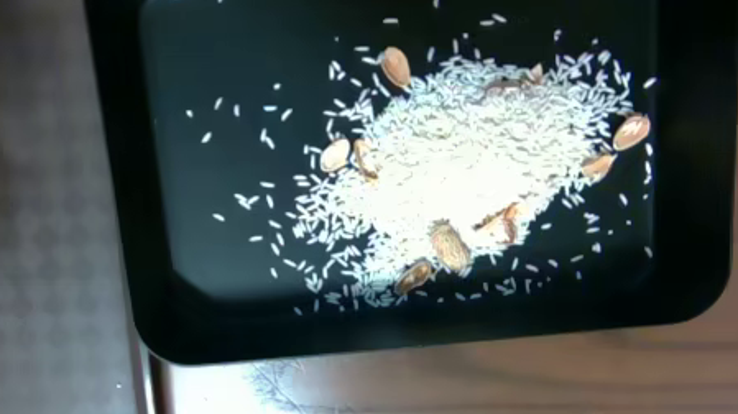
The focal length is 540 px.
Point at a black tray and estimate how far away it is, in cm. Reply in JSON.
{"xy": [189, 48], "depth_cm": 25.8}
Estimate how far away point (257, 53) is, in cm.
25.9
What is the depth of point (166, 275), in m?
0.27
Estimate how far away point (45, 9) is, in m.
0.26
